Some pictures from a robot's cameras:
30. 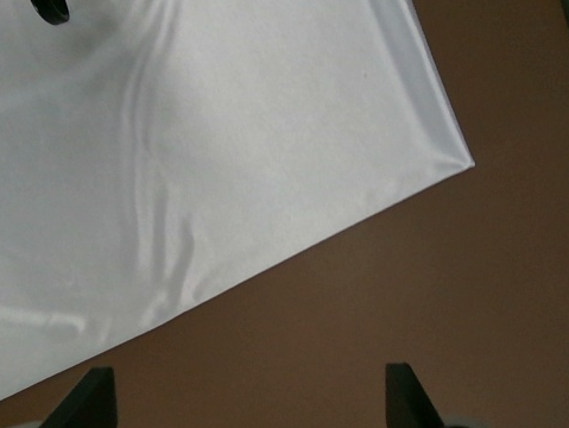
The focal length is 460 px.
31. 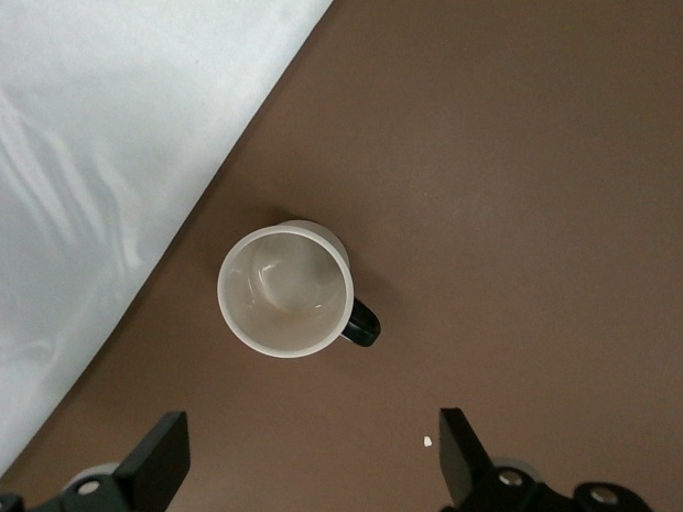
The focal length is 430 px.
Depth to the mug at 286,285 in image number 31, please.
Approximately 376 millimeters.
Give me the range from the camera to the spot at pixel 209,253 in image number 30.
That's 529 millimeters.
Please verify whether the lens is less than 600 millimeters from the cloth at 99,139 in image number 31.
yes
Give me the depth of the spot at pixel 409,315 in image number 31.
Somewhere near 380 millimeters.
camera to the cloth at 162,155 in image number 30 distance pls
499 millimeters.
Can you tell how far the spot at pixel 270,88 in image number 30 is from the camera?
Around 500 millimeters.
